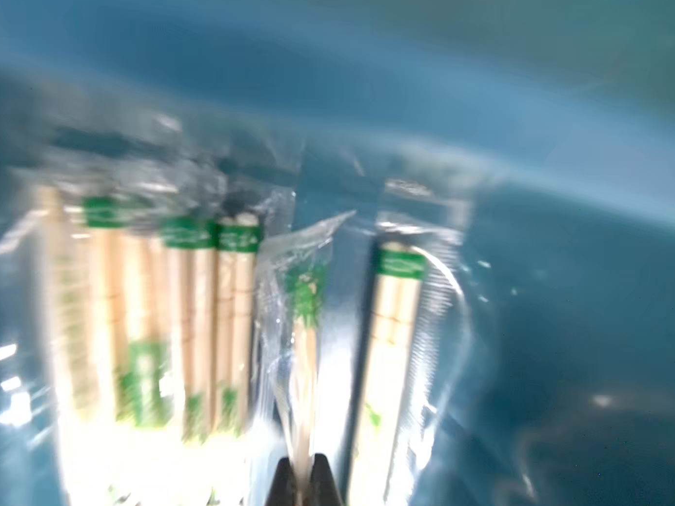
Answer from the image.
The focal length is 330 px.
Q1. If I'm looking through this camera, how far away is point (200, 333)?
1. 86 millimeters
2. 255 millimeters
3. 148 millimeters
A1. 1

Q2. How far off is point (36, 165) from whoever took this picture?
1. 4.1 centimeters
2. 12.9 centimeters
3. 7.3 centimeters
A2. 3

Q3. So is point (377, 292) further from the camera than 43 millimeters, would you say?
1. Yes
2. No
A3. 1

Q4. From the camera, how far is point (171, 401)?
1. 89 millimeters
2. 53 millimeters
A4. 1

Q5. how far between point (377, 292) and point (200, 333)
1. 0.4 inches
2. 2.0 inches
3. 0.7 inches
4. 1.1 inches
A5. 2

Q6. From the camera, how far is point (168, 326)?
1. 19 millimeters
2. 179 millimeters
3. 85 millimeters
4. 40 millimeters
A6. 3

